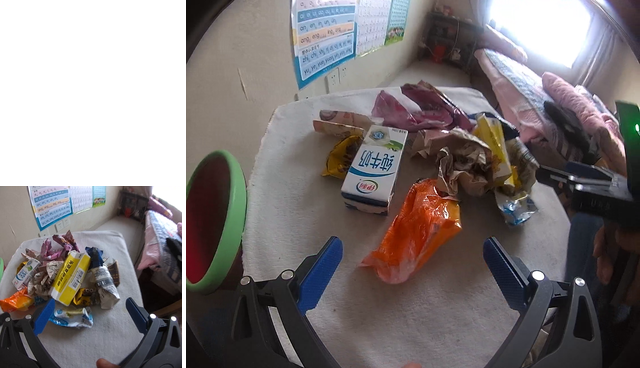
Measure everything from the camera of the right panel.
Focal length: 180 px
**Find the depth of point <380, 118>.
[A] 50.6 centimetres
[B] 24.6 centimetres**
[B]

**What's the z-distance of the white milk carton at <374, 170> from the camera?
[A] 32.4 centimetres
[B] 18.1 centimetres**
[B]

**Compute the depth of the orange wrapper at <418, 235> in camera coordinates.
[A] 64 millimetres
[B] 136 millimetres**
[B]

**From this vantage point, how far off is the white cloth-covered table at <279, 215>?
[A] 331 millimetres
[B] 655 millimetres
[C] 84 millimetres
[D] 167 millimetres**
[D]

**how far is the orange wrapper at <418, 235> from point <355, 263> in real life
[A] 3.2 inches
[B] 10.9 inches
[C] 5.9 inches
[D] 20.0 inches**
[A]

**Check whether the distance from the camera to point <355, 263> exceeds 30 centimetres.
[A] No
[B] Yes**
[A]

